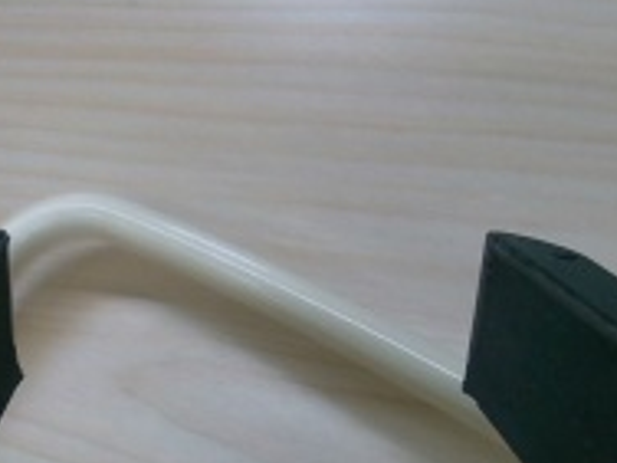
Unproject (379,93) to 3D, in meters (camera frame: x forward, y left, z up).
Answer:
(0.200, -0.018, 0.037)

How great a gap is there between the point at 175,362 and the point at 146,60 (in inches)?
3.72

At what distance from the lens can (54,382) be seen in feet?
0.54

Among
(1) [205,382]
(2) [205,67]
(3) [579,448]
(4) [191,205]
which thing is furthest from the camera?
(2) [205,67]

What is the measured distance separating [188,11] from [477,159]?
3.83 inches

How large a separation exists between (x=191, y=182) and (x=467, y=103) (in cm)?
7.5

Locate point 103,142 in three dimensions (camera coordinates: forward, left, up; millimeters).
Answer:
(197, 59, 25)

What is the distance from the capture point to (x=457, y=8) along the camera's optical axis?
212mm

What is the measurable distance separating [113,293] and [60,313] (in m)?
0.01

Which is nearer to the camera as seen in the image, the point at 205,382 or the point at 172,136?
the point at 205,382

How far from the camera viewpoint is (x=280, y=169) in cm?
19.0

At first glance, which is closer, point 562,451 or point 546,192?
point 562,451

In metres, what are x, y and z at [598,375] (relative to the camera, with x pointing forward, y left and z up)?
(0.081, -0.030, -0.015)

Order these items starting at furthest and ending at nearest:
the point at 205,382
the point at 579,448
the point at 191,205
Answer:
the point at 191,205 > the point at 205,382 > the point at 579,448

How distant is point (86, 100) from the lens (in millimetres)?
204

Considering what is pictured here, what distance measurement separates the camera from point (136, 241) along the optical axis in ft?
0.60

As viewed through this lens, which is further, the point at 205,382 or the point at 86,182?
the point at 86,182

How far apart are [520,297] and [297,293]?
85mm

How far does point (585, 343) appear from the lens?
8.3 centimetres

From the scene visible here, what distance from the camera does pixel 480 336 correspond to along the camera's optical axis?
10.3cm

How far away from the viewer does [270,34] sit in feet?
0.69

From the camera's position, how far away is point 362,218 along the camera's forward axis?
0.601ft

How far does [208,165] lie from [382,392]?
0.07 metres
